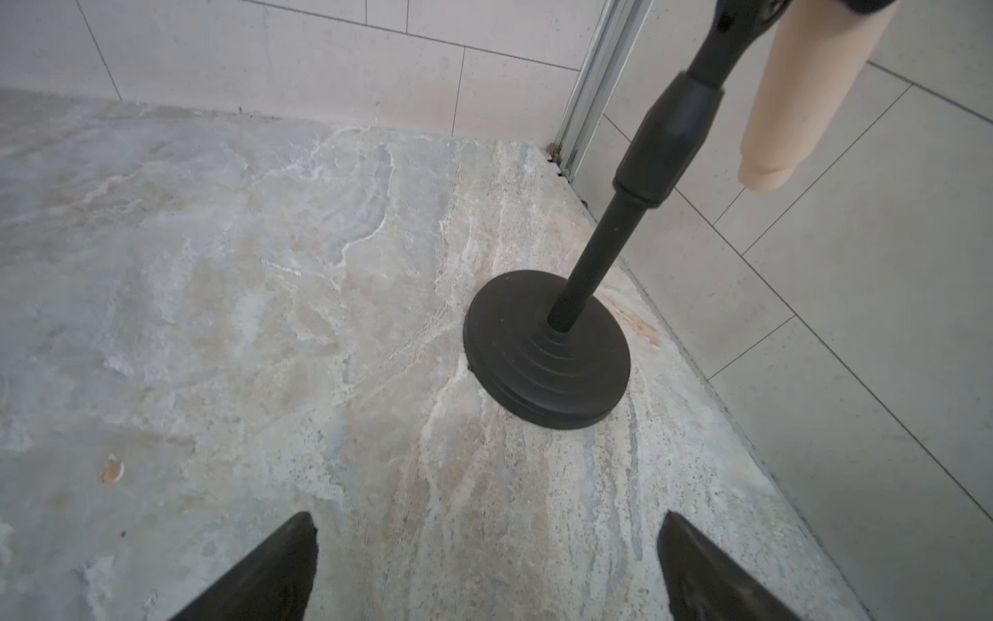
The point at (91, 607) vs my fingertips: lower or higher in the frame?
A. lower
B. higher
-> A. lower
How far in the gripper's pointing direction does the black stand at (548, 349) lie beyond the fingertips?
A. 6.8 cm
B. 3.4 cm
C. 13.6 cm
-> C. 13.6 cm
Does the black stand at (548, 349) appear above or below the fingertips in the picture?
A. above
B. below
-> A. above
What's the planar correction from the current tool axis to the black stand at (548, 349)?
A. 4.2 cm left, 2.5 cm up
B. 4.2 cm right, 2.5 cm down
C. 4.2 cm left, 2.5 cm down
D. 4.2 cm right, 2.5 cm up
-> B. 4.2 cm right, 2.5 cm down
